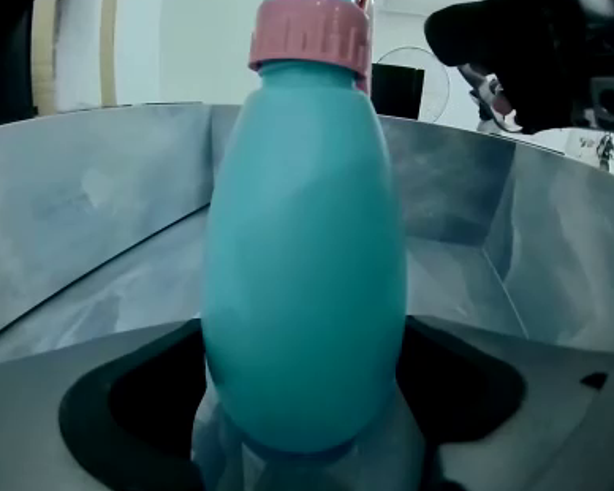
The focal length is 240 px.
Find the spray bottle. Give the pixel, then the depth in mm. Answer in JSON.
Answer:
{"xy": [306, 273], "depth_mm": 54}

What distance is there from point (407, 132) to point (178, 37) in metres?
0.650

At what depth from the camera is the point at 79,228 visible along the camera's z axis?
14.8 centimetres

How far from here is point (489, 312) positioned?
17.0 cm

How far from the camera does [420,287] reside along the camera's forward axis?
0.194m

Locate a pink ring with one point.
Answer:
(312, 40)

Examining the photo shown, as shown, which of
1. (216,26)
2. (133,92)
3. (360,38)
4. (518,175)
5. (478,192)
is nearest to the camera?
(360,38)

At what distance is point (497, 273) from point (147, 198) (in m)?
0.363

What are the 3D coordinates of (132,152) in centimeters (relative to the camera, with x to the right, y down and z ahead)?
(-15.8, -7.8, 17.3)

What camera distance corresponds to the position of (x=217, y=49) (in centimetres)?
56.9

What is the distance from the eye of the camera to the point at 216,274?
62mm

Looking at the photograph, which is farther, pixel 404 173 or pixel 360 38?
pixel 404 173

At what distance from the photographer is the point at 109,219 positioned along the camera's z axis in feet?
0.573

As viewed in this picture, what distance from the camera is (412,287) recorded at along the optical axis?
193 mm

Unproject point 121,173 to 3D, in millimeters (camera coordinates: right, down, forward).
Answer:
(-164, -57, 170)

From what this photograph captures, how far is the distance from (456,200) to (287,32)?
249 mm

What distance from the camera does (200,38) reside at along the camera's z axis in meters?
0.492

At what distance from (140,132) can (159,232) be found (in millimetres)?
112

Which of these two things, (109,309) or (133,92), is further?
(133,92)
